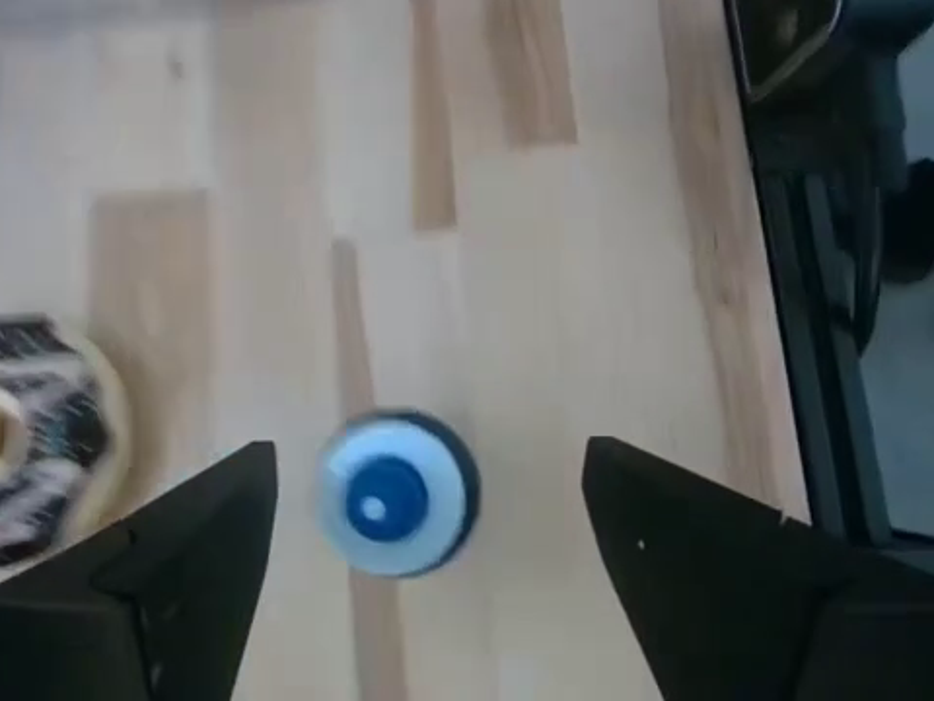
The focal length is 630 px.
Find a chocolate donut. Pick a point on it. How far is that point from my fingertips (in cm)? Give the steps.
Where the fingertips would meet: at (440, 467), depth: about 11.0 cm
Chocolate donut: at (2, 435), depth: about 19.7 cm
Forward = object depth - fingertip depth = 19.7 - 11.0 = 8.7 cm
Right of the fingertips: about -12.9 cm
Down from the fingertips: about 0.5 cm
Distance = sqrt(forward^2 + right^2 + down^2) = sqrt(8.7^2 + (-12.9)^2 + 0.5^2) = 15.6 cm
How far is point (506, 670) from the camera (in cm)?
19.4
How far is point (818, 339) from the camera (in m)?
0.198
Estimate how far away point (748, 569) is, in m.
0.067
